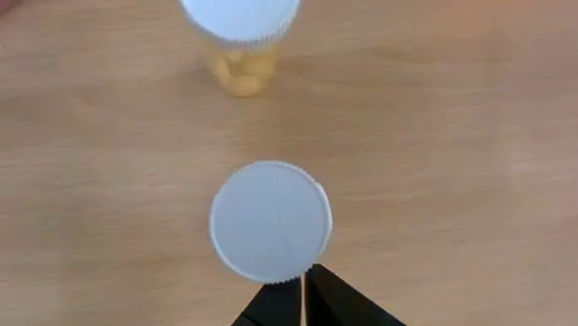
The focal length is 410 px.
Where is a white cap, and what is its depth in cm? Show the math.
Location: (271, 210)
Opposite edges: (226, 265), (312, 179)
Apparent span = √((312 - 226)² + (265 - 179)²) = 122 px
Actual span ≈ 2.6 cm
Depth = focal length × actual span / apparent span = 410 × 2.6 / 122 = 8.7 cm
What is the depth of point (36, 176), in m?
0.142
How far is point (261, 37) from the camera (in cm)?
8.5
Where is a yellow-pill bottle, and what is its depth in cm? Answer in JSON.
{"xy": [244, 21], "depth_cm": 8.4}
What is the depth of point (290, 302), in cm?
8.1
